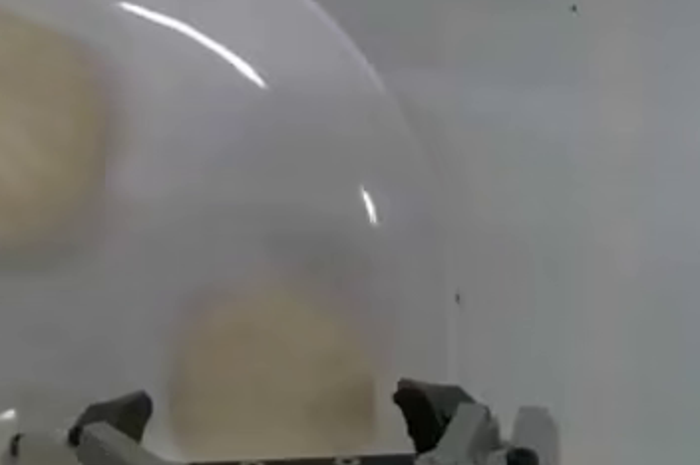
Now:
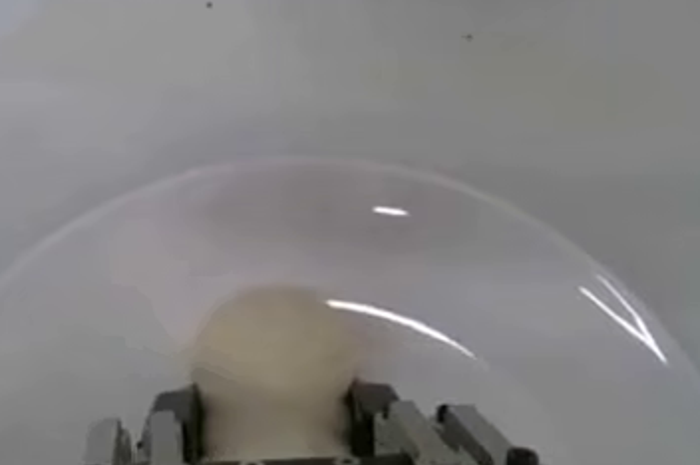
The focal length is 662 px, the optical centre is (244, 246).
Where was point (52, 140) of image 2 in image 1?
out of view
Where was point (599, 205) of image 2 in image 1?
out of view
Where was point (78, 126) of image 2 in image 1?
out of view
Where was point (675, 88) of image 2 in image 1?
out of view
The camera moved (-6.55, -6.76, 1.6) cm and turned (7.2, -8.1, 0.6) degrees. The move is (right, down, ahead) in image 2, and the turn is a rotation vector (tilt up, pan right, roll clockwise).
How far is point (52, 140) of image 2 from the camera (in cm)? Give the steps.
Same point in image 1: out of view, so can't triangulate
Estimated depth ≈ 26.0 cm
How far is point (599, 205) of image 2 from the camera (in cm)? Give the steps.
Same point in image 1: out of view, so can't triangulate
Estimated depth ≈ 27.5 cm
